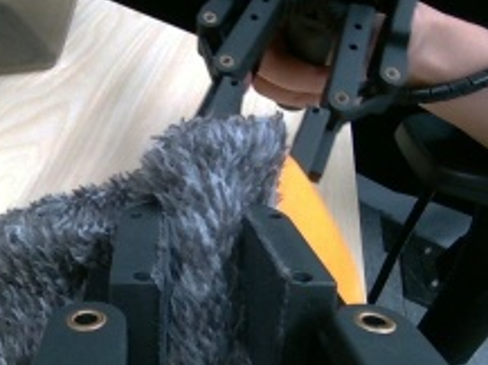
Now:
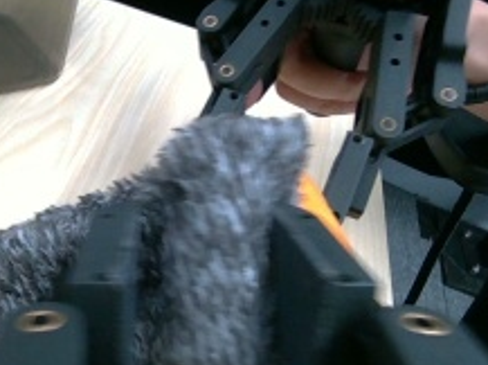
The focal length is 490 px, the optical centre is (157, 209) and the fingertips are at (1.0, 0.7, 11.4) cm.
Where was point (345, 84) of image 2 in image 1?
[314, 77]
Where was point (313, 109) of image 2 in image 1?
[288, 102]
